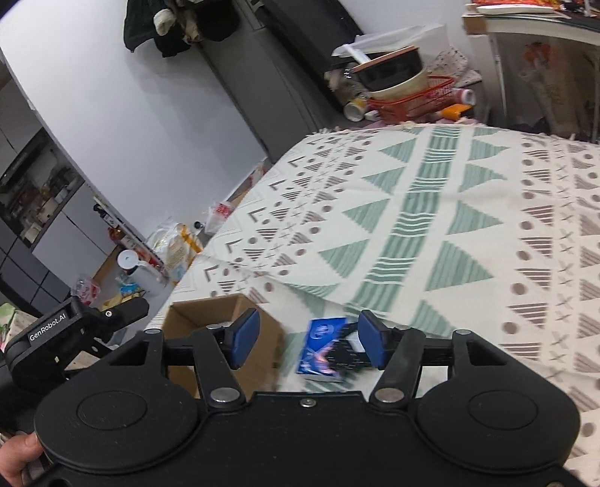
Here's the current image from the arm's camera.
Work out how far the point at [235, 88] is from the tissue pack at pixel [321, 347]. Roughly is fine. approx. 157 centimetres
Relative to the camera, is the tissue pack at pixel [321, 347] farther off than the point at [323, 163]? (yes/no) no
How far back from the lens is the point at [235, 88]? Roughly is fine. approx. 140 centimetres
Which one is more in the foreground, the point at [494, 228] or the point at [463, 141]? the point at [494, 228]
What's the camera depth reading for the point at [450, 306]? Roughly is fine. approx. 27 centimetres
depth of the point at [138, 197]
Roughly is fine. approx. 121 centimetres
Using depth, how far is the point at [494, 228] from the point at [450, 306]? Roughly is fine. approx. 12 centimetres
